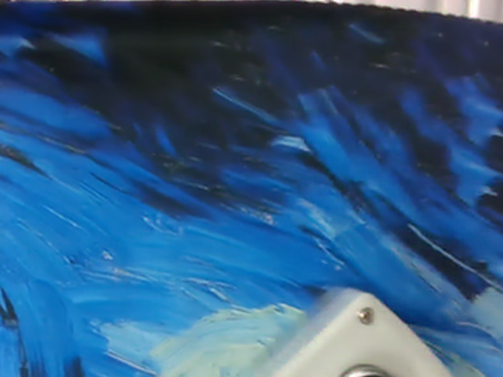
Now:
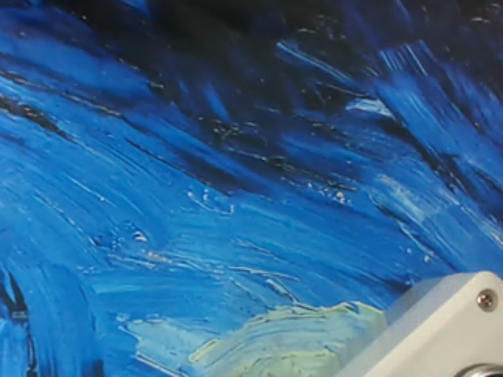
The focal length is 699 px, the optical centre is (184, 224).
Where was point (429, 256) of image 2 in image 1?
[340, 266]
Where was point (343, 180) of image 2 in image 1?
[271, 205]
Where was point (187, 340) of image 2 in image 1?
[148, 339]
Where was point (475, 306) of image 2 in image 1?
[357, 321]
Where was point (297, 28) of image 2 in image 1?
[229, 75]
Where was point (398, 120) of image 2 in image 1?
[314, 153]
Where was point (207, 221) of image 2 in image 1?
[160, 241]
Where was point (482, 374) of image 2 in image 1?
[359, 374]
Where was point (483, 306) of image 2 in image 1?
[364, 320]
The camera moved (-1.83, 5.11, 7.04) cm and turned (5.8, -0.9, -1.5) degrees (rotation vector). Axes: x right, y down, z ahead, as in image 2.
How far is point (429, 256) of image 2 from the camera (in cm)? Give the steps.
Match in image 1: (340, 266)
Lens distortion: small
Without the rotation = (340, 266) rotated by (-5.8, 0.9, 1.5) degrees = (351, 342)
Parallax in y = 342 - 256 = 86 px
Pixels from centre = 342 - 224 = 118 px
Depth = (focal length * move down - pixels from centre * move ahead) / parallax = (699 * 5.11 - 118 * 7.04) / 86 = (3571.89 - 830.72) / 86 = 2741.17 / 86 = 31.9 cm
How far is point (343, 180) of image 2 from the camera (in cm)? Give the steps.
Match in image 1: (271, 205)
Lens distortion: small
Without the rotation = (271, 205) rotated by (-5.8, 0.9, 1.5) degrees = (282, 278)
Parallax in y = 278 - 180 = 98 px
Pixels from centre = 278 - 224 = 54 px
Depth = (focal length * move down - pixels from centre * move ahead) / parallax = (699 * 5.11 - 54 * 7.04) / 98 = (3571.89 - 380.16) / 98 = 3191.73 / 98 = 32.6 cm
